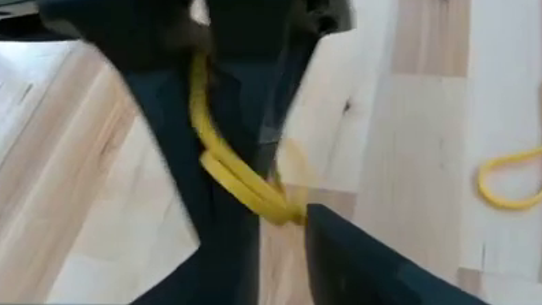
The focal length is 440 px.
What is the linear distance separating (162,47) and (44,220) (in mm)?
172

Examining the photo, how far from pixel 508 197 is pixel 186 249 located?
0.14 m

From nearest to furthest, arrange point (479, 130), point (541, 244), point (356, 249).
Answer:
1. point (356, 249)
2. point (541, 244)
3. point (479, 130)

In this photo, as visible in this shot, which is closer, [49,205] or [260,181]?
[260,181]

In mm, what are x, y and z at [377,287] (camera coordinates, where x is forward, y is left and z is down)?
(67, -16, 20)

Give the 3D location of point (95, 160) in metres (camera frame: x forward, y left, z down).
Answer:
(0.249, 0.101, 0.005)

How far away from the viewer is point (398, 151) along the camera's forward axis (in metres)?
0.22

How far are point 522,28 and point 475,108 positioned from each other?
0.06 metres

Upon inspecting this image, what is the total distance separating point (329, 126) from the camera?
0.23 m

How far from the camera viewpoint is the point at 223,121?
10.9cm

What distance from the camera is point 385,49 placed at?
252 mm

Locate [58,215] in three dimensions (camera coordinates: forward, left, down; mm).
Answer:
(233, 115, 34)

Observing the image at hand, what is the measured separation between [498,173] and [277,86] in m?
0.14

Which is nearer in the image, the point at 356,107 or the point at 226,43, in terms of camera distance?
the point at 226,43

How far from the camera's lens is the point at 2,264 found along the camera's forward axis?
223mm

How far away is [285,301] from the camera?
0.614 ft

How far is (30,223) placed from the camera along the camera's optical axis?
23.4 centimetres

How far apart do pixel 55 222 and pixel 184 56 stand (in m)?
0.16

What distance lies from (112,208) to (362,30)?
0.17 meters

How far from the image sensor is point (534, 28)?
0.789 ft

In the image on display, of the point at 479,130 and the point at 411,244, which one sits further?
the point at 479,130

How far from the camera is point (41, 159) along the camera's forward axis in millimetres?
258

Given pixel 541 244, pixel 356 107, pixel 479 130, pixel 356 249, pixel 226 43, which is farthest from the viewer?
pixel 356 107
